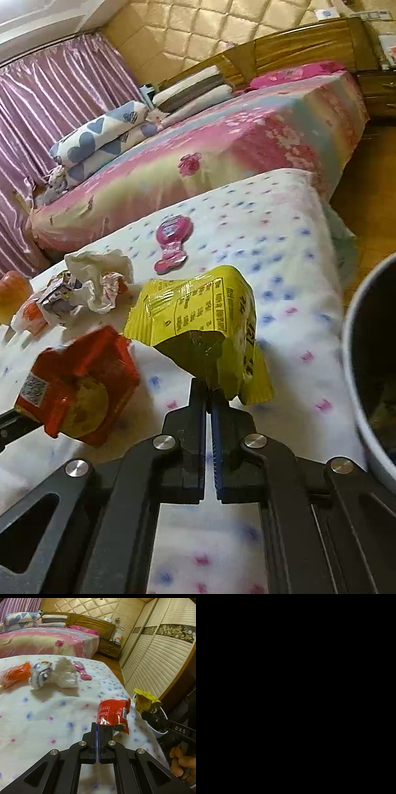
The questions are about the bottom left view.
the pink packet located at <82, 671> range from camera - 28 cm
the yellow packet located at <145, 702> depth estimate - 17 cm
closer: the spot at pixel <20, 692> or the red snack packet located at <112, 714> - the red snack packet located at <112, 714>
